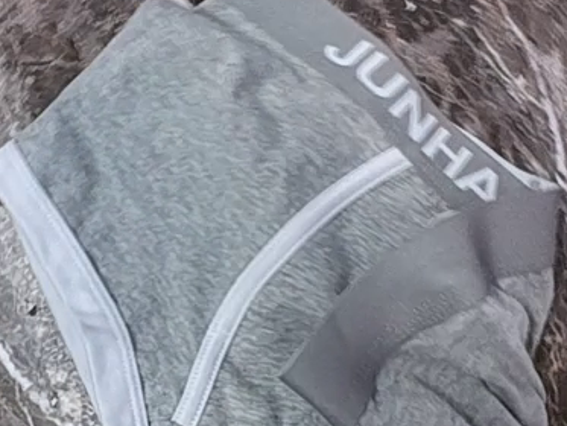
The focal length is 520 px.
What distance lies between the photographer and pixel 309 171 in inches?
8.23

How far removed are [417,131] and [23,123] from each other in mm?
174

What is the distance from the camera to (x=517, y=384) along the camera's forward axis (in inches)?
7.23

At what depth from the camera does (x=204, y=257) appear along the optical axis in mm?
201

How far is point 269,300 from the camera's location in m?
0.196

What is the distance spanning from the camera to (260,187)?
20.7 cm

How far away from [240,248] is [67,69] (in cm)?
11.8

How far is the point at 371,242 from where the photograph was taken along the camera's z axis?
8.18 inches

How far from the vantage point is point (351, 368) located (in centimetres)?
16.7

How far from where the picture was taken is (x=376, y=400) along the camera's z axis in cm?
16.9

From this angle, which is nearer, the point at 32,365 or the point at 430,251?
the point at 430,251

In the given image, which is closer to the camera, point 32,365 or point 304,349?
point 304,349

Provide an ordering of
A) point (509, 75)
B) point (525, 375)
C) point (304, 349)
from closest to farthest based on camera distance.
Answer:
point (304, 349)
point (525, 375)
point (509, 75)

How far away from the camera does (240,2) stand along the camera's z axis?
0.744 feet

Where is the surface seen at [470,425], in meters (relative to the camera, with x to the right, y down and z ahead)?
(0.071, 0.075, 0.173)

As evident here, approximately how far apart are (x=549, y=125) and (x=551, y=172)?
0.023 metres

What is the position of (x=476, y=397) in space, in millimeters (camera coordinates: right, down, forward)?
(74, 66, 179)

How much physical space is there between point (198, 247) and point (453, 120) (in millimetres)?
125

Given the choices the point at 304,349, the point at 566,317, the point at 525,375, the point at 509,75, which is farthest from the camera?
the point at 509,75

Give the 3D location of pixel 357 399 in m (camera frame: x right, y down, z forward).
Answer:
(0.026, 0.060, 0.164)

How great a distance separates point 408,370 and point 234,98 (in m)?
0.126

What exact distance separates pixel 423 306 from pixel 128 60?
0.150 m

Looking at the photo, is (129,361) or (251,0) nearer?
(129,361)
